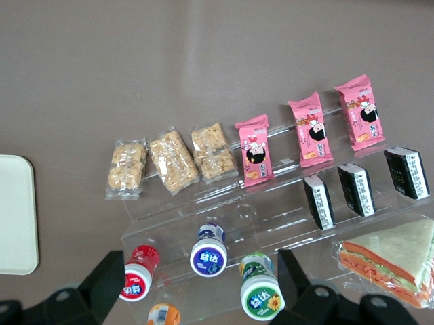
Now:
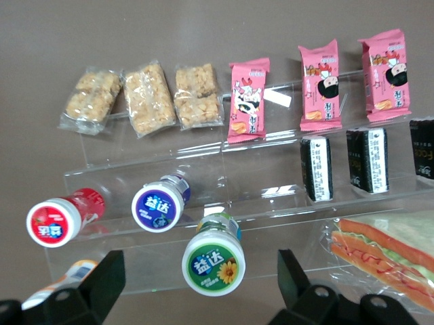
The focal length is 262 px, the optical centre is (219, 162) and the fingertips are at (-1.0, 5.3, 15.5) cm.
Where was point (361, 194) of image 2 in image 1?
[356, 219]
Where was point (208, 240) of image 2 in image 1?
[257, 284]
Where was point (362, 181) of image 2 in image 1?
[355, 208]
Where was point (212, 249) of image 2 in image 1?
[261, 290]
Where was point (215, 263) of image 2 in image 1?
[264, 299]
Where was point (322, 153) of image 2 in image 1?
[322, 195]
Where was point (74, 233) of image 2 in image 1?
[149, 287]
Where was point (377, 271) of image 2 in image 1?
[375, 279]
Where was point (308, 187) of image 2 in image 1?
[315, 218]
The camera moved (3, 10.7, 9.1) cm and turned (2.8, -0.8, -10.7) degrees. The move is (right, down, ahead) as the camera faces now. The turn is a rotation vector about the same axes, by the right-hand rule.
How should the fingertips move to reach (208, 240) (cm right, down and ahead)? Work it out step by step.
In image 1: (257, 284)
Lens distortion: small
With the camera's turn undone = (257, 284) rotated by (-2.8, 0.8, 10.7) degrees = (237, 306)
Disparity in y = 306 - 240 = 66 px
Pixels from centre = 306 - 162 = 144 px
Depth = (focal length · move down - pixels from centre · move ahead) / disparity = (262 · 10.7 - 144 · 9.1) / 66 = (2803.4 - 1310.4) / 66 = 1493 / 66 = 22.6 cm
Right of the camera = (x - centre x) · depth / focal length = (208 - 219) · 22.6 / 262 = -0.9 cm
Down from the camera = (y - centre y) · depth / focal length = (240 - 162) · 22.6 / 262 = 6.7 cm
From the fingertips = (right, down, depth) - fingertips = (-0.9, 6.7, 22.6) - (-1.0, 5.3, 15.5) = (0.1, 1.4, 7.1) cm
Between the fingers? no
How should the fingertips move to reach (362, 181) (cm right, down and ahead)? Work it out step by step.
In image 1: (355, 208)
Lens distortion: small
With the camera's turn undone = (355, 208) rotated by (-2.8, 0.8, 10.7) degrees = (349, 247)
Disparity in y = 247 - 181 = 66 px
Pixels from centre = 247 - 162 = 85 px
Depth = (focal length · move down - pixels from centre · move ahead) / disparity = (262 · 10.7 - 85 · 9.1) / 66 = (2803.4 - 773.5) / 66 = 2029.9 / 66 = 30.8 cm
Right of the camera = (x - centre x) · depth / focal length = (362 - 219) · 30.8 / 262 = 16.8 cm
Down from the camera = (y - centre y) · depth / focal length = (181 - 162) · 30.8 / 262 = 2.2 cm
From the fingertips = (right, down, depth) - fingertips = (16.8, 2.2, 30.8) - (-1.0, 5.3, 15.5) = (17.8, -3.1, 15.3) cm
Between the fingers? no
